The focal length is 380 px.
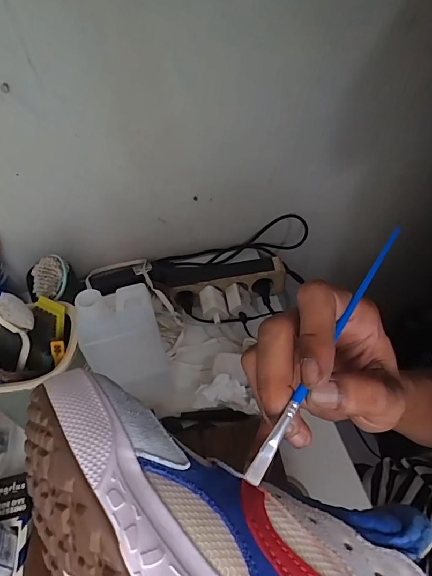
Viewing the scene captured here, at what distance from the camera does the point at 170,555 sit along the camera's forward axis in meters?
0.127

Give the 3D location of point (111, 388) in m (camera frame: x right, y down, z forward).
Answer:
(-0.048, 0.046, 0.177)

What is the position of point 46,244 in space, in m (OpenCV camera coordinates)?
(-0.303, -0.078, 0.680)

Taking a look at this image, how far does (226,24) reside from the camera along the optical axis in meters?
0.526

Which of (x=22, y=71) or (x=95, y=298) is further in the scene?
(x=22, y=71)

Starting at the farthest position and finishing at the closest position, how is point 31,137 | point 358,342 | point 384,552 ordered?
point 31,137 → point 358,342 → point 384,552

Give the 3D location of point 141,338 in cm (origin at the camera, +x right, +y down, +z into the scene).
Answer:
(-8.7, 5.8, 44.3)

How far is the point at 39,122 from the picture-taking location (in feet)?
1.721

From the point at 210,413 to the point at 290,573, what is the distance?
1.285 ft

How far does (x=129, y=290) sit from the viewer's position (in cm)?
42.1

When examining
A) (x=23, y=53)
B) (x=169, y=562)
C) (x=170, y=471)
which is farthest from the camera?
(x=23, y=53)

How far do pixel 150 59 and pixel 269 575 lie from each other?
1.777 feet

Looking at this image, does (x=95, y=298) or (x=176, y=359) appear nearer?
(x=95, y=298)

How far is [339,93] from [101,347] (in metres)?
0.603

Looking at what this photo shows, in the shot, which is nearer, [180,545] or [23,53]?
[180,545]

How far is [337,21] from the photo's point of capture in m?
0.615

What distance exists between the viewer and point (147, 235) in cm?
71.6

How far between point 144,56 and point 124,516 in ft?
1.699

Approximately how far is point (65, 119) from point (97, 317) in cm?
29.8

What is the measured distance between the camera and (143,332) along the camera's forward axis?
440 mm

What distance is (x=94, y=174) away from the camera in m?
0.600

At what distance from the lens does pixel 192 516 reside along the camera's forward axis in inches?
5.69

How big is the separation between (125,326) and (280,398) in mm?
274
